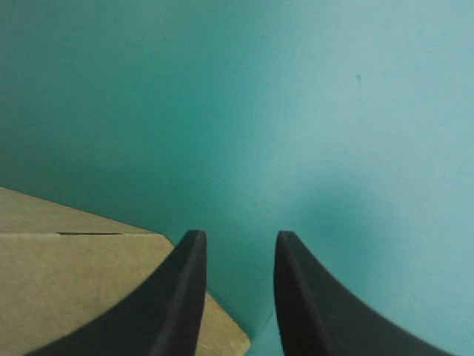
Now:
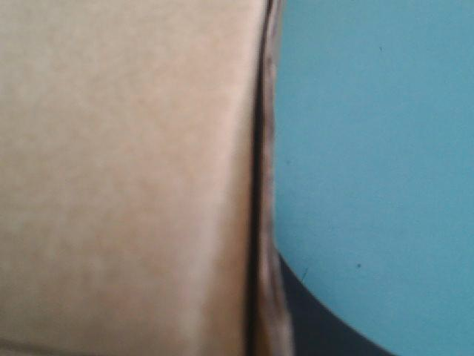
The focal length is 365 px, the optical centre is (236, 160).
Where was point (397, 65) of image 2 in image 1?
[375, 99]
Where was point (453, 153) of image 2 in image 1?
[426, 204]
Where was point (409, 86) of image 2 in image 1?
[386, 125]
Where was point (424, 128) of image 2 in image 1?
[397, 175]
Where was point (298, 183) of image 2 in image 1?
[261, 228]
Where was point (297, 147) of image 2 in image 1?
[262, 190]
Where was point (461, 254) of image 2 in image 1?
[420, 312]
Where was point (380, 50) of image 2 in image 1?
[357, 79]
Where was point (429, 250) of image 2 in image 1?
[387, 305]
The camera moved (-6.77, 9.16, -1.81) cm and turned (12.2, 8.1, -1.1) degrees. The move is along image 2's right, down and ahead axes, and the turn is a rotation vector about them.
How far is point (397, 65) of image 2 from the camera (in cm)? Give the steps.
Same point in image 1: (375, 99)
Lens distortion: small
Without the rotation = (375, 99) rotated by (-12.2, -8.1, 1.1) degrees = (318, 180)
Disparity in y = 180 - 65 = 115 px
Pixels from centre = 180 - 160 = 20 px
Depth = (focal length * move down - pixels from centre * move ahead) / disparity = (365 * 9.16 - 20 * (-1.81)) / 115 = (3343.4 - (-36.2)) / 115 = 3379.6 / 115 = 29.4 cm
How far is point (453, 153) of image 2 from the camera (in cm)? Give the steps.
Same point in image 1: (426, 204)
Lens distortion: small
Without the rotation = (426, 204) rotated by (-12.2, -8.1, 1.1) degrees = (370, 284)
Disparity in y = 284 - 153 = 131 px
Pixels from centre = 284 - 160 = 124 px
Depth = (focal length * move down - pixels from centre * move ahead) / disparity = (365 * 9.16 - 124 * (-1.81)) / 131 = (3343.4 - (-224.44)) / 131 = 3567.84 / 131 = 27.2 cm
